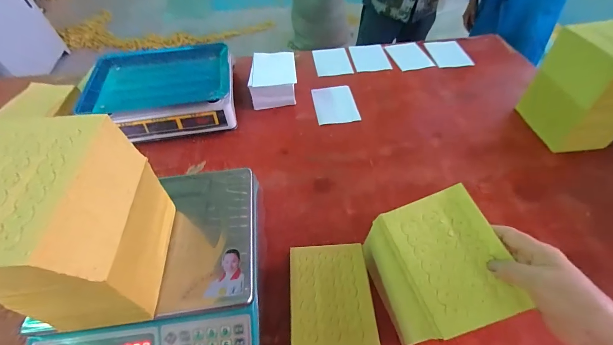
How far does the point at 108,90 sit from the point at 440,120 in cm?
80.2

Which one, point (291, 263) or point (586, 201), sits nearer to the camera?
point (291, 263)

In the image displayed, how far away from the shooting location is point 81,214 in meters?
0.26

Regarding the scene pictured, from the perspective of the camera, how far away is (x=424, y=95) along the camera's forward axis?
761 mm

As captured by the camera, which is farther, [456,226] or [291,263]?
[291,263]

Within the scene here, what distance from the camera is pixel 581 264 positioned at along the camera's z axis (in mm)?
483

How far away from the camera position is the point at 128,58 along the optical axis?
2.293 feet

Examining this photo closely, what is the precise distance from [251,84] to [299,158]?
0.752 feet

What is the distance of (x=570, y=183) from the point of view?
566mm

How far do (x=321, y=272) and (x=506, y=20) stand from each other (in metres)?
1.54

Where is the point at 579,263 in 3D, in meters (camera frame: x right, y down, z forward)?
(0.473, 0.157, 0.483)

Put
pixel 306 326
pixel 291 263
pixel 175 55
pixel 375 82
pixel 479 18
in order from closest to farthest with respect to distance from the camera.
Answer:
1. pixel 306 326
2. pixel 291 263
3. pixel 175 55
4. pixel 375 82
5. pixel 479 18

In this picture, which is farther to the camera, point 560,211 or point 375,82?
point 375,82

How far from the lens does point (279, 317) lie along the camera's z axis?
0.45 metres

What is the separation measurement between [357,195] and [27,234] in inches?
18.85

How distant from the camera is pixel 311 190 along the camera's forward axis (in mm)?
579

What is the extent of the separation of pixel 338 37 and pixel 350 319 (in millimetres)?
2441

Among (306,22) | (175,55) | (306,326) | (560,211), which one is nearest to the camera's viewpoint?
(306,326)

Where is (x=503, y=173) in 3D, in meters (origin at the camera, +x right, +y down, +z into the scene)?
(0.413, 0.003, 0.585)

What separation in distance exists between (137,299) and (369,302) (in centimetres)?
30.0

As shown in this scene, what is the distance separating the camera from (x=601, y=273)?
0.47 metres

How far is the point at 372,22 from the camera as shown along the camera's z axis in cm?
147.7

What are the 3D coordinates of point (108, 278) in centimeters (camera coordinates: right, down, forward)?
(-19.8, 10.6, 27.9)
